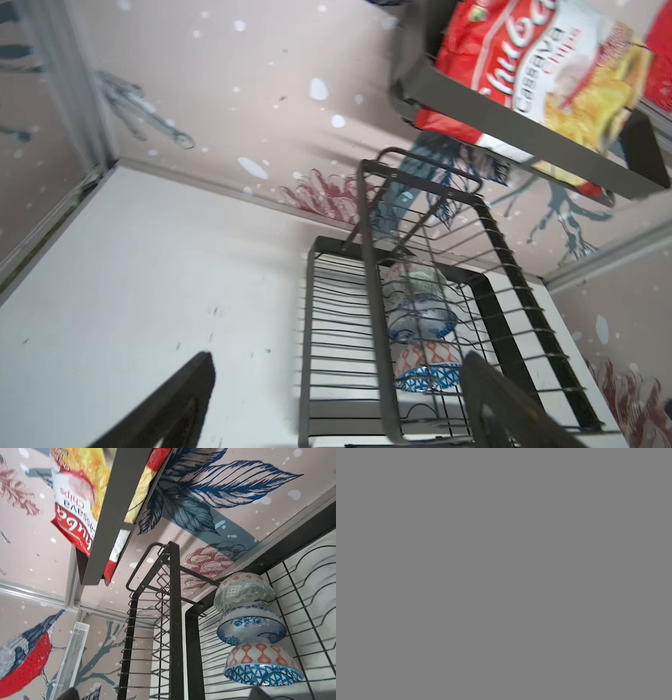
The distance from the fingertips to the grey-green bowl at (245, 595) is 27.7 cm.
To be level with the blue-white bowl at (251, 627), the gripper must still advance 22.1 cm.
In this image, the blue-white bowl at (251, 627) sits on the gripper's right.
